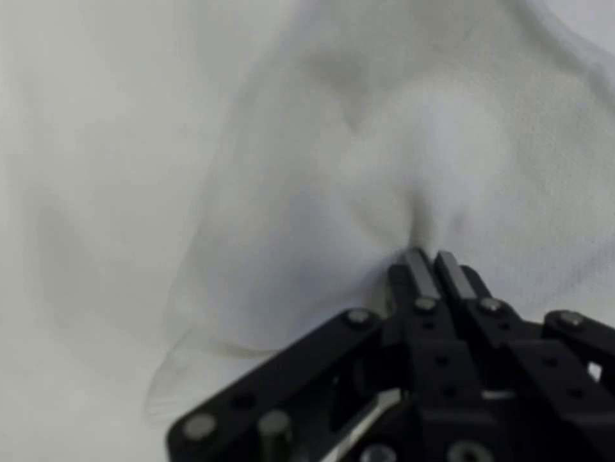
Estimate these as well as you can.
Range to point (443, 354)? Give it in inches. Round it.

Approx. 4 in

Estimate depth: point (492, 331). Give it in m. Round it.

Approx. 0.12 m

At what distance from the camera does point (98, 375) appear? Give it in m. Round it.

Approx. 0.21 m

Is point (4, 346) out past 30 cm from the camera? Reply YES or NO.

NO

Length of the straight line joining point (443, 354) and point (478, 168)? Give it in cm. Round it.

Approx. 9 cm

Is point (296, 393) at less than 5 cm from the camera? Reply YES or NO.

NO

